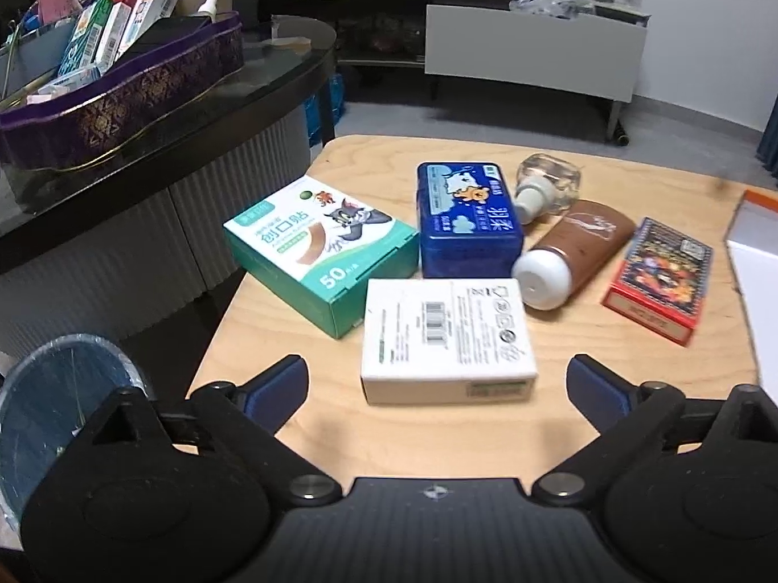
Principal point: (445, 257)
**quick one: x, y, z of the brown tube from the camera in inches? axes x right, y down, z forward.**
(3.0, -0.2, 8.9)

